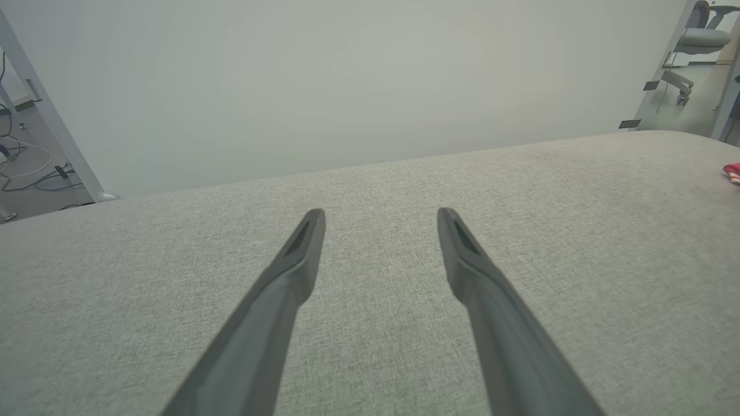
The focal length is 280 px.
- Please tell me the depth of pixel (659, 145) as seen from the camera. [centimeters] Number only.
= 38
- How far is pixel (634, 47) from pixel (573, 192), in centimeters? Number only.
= 55
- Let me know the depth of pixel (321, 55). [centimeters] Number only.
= 46
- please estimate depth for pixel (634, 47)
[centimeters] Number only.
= 56
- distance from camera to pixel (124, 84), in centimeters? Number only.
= 43
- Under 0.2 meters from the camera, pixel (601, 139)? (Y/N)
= N
